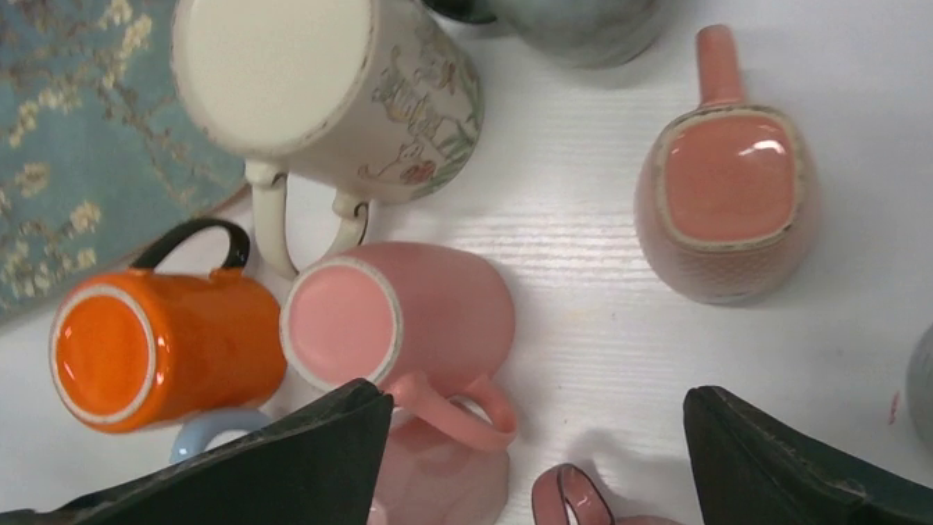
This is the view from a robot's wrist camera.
(1) On which side of the gripper's jaws does the orange mug located at x=167, y=353 appear in the photo, left or right?
Solution: left
(2) For the pink mug located at x=396, y=318, the stationary target, which direction must the orange mug located at x=167, y=353 be moved horizontally in the image?
Solution: right
(3) Tell me if the gripper is on the right or left side of the cream mug located at x=326, y=82 as shown in the photo.
Solution: right
(4) with the orange mug located at x=167, y=353 as reference, is the cream mug located at x=326, y=82 up or down in the image
Solution: up
(5) Down or up in the picture: which way must the pink mug located at x=396, y=318 go to end up at the cream mug located at x=326, y=82?
Solution: up
